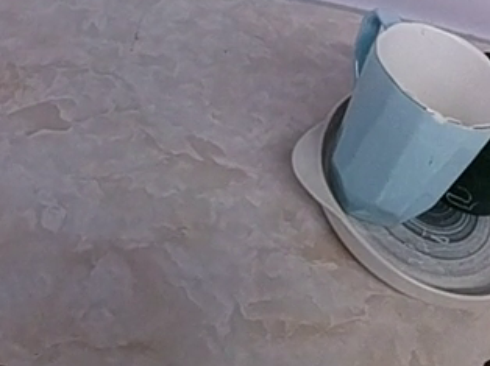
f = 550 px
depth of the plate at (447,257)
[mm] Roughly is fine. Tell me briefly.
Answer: 341 mm from the camera.
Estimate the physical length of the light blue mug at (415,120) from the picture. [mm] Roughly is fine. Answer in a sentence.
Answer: It comes to about 121 mm.
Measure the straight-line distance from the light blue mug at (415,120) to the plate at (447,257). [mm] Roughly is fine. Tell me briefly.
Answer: Just about 129 mm.
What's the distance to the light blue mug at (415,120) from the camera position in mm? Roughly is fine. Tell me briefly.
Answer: Roughly 261 mm.
